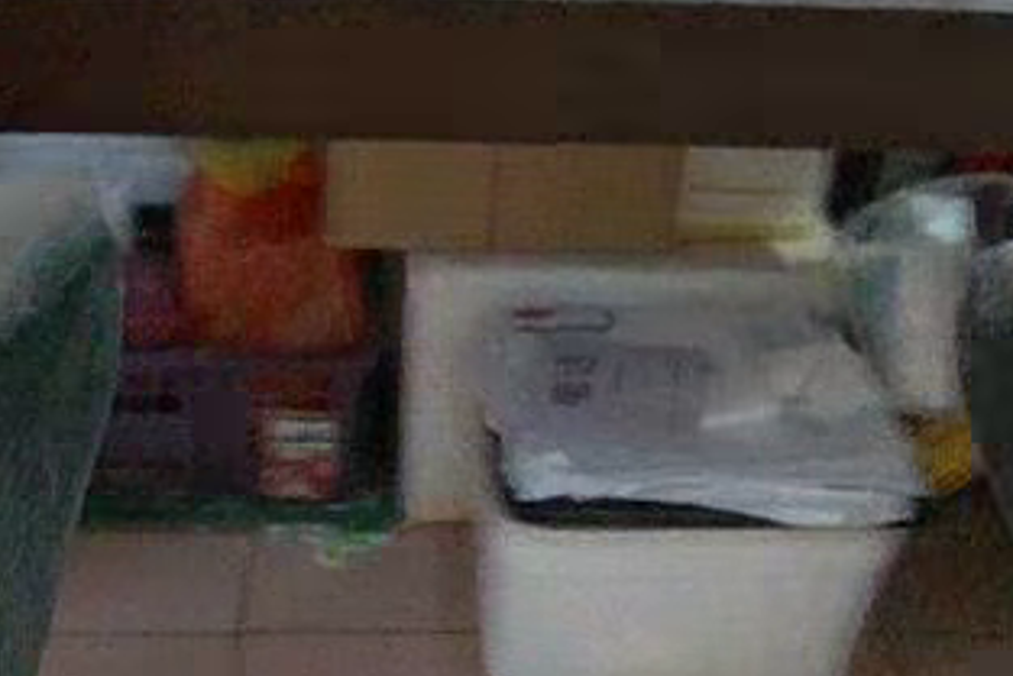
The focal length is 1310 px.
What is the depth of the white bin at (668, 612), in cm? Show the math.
Physical size ~ 28.7 cm
Edge pixels: (480, 596), (857, 629)
Apparent size = sqrt((857 - 480)**2 + (629 - 596)**2) = 378 px
Depth = focal length * physical size / apparent size = 1310 * 28.7 / 378 = 99.5 cm
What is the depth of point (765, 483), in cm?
91.9
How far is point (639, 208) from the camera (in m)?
1.08
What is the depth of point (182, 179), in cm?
123.7
